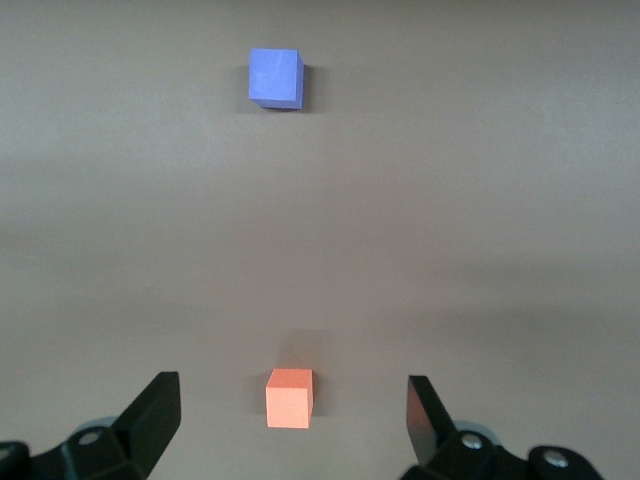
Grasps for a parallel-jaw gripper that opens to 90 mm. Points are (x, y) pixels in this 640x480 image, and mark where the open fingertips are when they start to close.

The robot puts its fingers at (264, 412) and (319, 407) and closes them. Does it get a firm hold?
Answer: Yes

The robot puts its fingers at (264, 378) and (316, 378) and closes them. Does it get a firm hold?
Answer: Yes

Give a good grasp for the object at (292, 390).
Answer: [[264, 395], [318, 397]]

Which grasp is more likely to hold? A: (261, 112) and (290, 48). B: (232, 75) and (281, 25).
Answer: A

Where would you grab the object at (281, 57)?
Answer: [[247, 80], [308, 82]]

